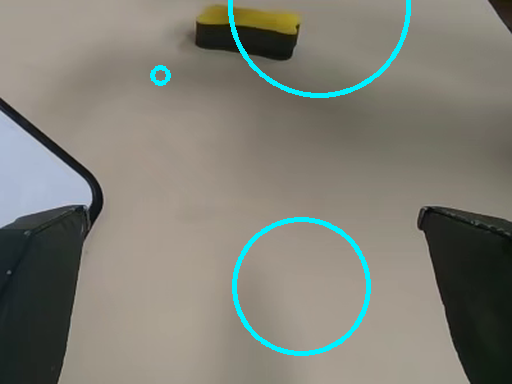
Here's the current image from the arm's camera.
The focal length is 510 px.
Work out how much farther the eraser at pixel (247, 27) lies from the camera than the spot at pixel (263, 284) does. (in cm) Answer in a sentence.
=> In this image, the eraser at pixel (247, 27) is behind the spot at pixel (263, 284) by roughly 15 centimetres.
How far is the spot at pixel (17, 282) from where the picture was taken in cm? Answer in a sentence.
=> The camera's distance to the spot at pixel (17, 282) comes out to 6 centimetres.
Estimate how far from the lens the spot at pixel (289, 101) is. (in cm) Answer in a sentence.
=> The depth of the spot at pixel (289, 101) is 33 centimetres.
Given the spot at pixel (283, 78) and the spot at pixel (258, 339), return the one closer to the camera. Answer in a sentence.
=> The spot at pixel (283, 78) and the spot at pixel (258, 339) differ in depth, and the closer of them is the spot at pixel (258, 339).
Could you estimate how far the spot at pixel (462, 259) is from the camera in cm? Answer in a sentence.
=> The spot at pixel (462, 259) lies at roughly 9 centimetres from the camera.
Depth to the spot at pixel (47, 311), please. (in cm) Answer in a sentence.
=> In this image, the depth of the spot at pixel (47, 311) is roughly 8 centimetres.
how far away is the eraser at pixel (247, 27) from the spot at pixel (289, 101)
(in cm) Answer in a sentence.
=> The vector from the spot at pixel (289, 101) to the eraser at pixel (247, 27) has a length of 7 centimetres.
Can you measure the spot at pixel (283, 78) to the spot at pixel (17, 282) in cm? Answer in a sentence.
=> The distance separating the spot at pixel (283, 78) and the spot at pixel (17, 282) is roughly 31 centimetres.
